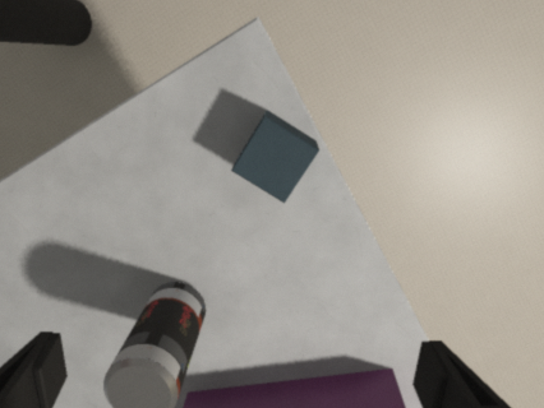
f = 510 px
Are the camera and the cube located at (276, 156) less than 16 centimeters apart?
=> nope
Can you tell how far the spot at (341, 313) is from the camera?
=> 46.5 centimeters
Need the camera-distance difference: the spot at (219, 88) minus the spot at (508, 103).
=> -63.3 centimeters
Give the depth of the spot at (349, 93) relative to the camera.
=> 105.1 centimeters
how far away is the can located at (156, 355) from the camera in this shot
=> 34.4 centimeters
